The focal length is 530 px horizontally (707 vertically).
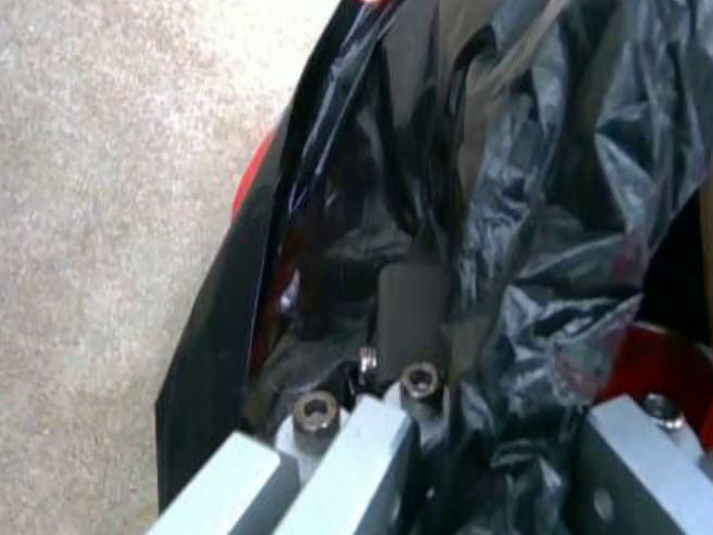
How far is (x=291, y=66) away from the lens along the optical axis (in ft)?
1.62

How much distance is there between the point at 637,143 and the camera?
3.21 inches

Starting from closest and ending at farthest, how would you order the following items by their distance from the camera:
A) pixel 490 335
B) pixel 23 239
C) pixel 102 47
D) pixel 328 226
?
1. pixel 490 335
2. pixel 328 226
3. pixel 23 239
4. pixel 102 47

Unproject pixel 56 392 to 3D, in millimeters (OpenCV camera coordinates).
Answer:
(-188, 59, 349)

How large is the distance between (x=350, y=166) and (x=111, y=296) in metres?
0.29

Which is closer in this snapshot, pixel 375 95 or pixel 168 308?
pixel 375 95

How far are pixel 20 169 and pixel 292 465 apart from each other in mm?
355

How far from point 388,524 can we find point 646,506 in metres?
0.04

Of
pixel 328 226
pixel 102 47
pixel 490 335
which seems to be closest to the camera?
pixel 490 335

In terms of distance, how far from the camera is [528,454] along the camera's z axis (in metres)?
0.08

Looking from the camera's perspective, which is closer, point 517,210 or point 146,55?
point 517,210

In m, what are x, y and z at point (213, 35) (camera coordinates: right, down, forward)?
(-0.122, -0.150, 0.461)

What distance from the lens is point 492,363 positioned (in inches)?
3.17

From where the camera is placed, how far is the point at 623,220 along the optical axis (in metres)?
0.08

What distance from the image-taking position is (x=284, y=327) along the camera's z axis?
0.439 ft

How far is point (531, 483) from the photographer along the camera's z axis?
8.1cm

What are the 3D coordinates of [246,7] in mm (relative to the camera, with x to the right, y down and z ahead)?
(-99, -178, 484)

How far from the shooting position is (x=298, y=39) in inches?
19.87

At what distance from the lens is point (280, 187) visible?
140mm

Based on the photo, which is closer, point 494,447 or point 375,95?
point 494,447

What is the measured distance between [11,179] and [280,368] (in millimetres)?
315

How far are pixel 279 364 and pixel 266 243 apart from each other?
0.02 m

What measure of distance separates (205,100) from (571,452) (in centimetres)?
41.2
